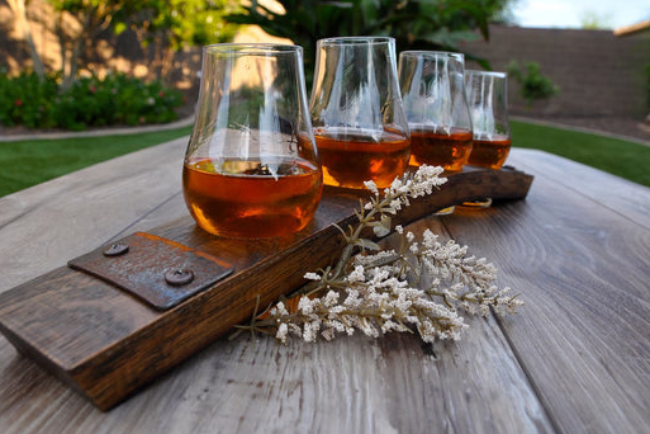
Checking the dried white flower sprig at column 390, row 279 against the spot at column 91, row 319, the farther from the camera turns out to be the dried white flower sprig at column 390, row 279.
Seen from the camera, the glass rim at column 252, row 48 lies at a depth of 32.9 centimeters.
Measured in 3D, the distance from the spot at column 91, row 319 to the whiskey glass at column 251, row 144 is 13.1 centimeters.
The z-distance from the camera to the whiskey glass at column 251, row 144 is 34.4 centimeters.
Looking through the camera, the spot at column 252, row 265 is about 31.8 centimeters away.
